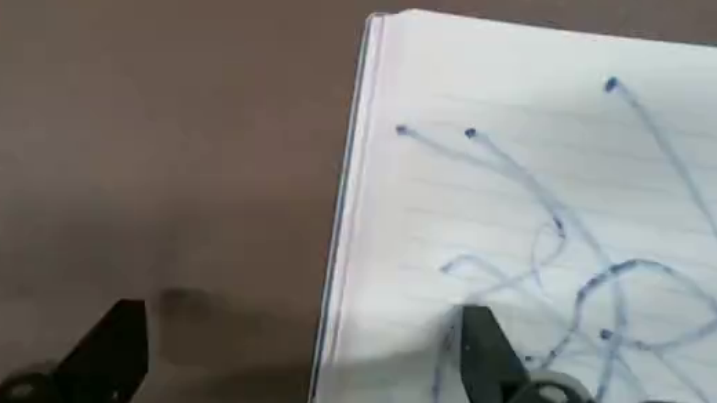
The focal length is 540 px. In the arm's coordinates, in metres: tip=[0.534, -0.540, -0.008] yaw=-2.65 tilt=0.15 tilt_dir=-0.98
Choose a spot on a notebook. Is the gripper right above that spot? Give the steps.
Notebook: pixel (567, 181)
Going straight down, the gripper lands at: (306, 310)
Error right in the picture: about 0.071 m
Error up in the picture: about 0.038 m
Picture right, in the arm's axes = (cos(yaw), sin(yaw)) = (cos(-2.65), sin(-2.65)) = (-0.882, -0.472)
Picture up, in the arm's axes = (-sin(yaw), cos(yaw)) = (0.472, -0.882)
Move = error right * picture right + error up * picture up = 0.071 * (-0.882, -0.472) + 0.038 * (0.472, -0.882) = (-0.045, -0.067) m
Goal = tip + move = (0.534, -0.540) + (-0.045, -0.067) = (0.489, -0.607) m
Length of the move = sqrt((-0.045)^2 + (-0.067)^2) = 0.081 m
Lined up (within 0.02 m)? 0.081 >= 0.02, so no
